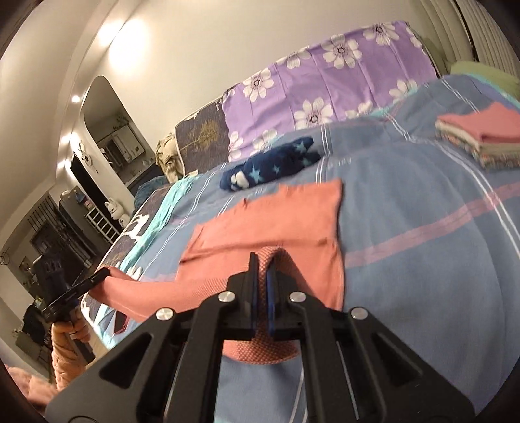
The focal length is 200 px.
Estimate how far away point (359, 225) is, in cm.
28.7
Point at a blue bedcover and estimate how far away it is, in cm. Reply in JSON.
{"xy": [428, 232], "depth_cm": 19.7}
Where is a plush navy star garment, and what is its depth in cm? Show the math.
Location: (266, 166)
Opposite edges: (263, 151), (273, 180)
Span in pixels = sqrt((273 - 263)^2 + (180 - 151)^2) = 31 px
True span ≈ 9.4 cm
Depth = focal length * true span / span in pixels = 200 * 9.4 / 31 = 60.6 cm
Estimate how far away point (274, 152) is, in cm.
55.9
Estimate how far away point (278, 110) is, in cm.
110.4
